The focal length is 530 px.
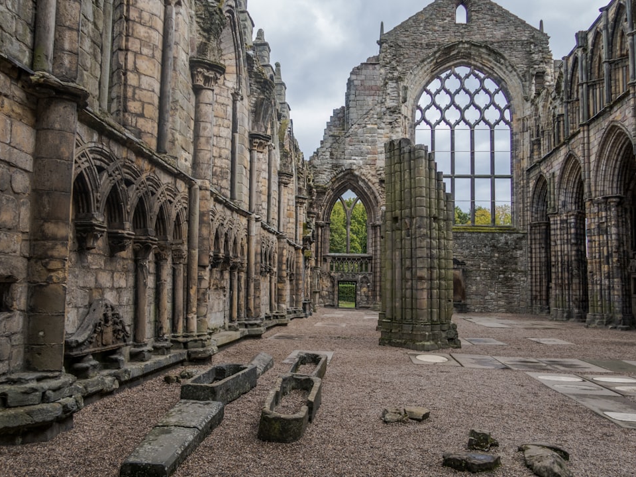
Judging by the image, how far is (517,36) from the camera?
31.0m

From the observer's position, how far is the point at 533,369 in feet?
28.5

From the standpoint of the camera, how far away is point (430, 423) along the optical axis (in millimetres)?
4986

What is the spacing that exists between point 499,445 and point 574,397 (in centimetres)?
259

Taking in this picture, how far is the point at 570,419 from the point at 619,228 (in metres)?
16.6

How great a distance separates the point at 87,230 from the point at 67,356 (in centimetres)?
126

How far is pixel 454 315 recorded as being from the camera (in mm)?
26948

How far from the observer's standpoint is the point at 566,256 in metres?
23.9

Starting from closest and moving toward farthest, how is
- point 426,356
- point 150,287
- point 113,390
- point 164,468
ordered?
point 164,468, point 113,390, point 150,287, point 426,356

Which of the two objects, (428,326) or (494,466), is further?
(428,326)

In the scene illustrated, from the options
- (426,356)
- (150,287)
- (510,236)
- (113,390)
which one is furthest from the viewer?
(510,236)

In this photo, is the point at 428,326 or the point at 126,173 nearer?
the point at 126,173

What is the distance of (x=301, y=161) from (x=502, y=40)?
15103 millimetres

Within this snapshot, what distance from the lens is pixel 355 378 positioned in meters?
7.37

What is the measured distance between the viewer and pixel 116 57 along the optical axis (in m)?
7.66

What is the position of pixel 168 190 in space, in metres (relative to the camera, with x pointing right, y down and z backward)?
(-2.18, -0.70, -7.75)

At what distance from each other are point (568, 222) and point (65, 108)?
23939 millimetres

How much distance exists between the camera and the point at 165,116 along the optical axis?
26.6ft

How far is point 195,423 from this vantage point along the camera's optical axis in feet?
13.7

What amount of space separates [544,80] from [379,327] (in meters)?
21.7

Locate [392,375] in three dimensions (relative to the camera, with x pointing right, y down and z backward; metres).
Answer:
(1.09, 2.00, -7.82)

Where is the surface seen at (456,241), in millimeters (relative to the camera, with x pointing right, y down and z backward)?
(7747, 168, -30053)

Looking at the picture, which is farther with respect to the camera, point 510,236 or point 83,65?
point 510,236
